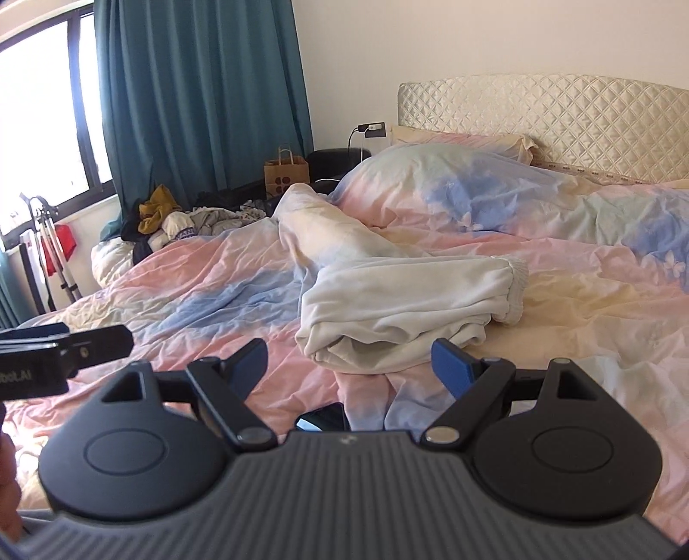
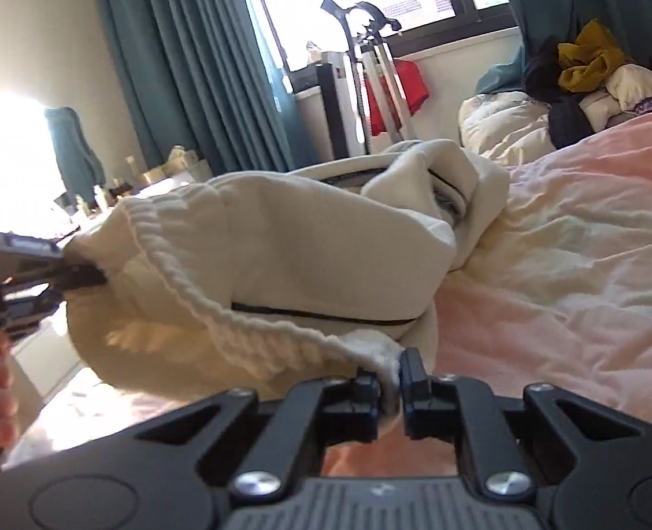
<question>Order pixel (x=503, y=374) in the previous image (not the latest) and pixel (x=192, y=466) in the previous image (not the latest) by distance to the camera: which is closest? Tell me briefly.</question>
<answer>It looks like pixel (x=192, y=466) in the previous image (not the latest) is nearer.</answer>
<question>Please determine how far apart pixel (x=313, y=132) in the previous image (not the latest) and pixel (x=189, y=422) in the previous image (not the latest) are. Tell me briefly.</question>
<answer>Looks like 236.0 centimetres.</answer>
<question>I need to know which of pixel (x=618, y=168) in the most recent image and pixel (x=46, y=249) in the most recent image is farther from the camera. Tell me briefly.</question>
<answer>It's pixel (x=618, y=168) in the most recent image.</answer>
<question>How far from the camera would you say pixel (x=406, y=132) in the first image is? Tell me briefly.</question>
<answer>Estimated at 132.5 centimetres.</answer>
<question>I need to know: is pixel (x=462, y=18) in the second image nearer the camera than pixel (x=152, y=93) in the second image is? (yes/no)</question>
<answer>Yes.</answer>
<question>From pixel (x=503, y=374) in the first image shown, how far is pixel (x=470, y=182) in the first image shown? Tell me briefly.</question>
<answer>Roughly 79.5 centimetres in a straight line.</answer>
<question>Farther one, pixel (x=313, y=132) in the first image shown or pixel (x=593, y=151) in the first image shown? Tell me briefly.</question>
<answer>Farther: pixel (x=313, y=132) in the first image shown</answer>
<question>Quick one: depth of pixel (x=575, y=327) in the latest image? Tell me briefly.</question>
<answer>Maybe 28.7 centimetres.</answer>
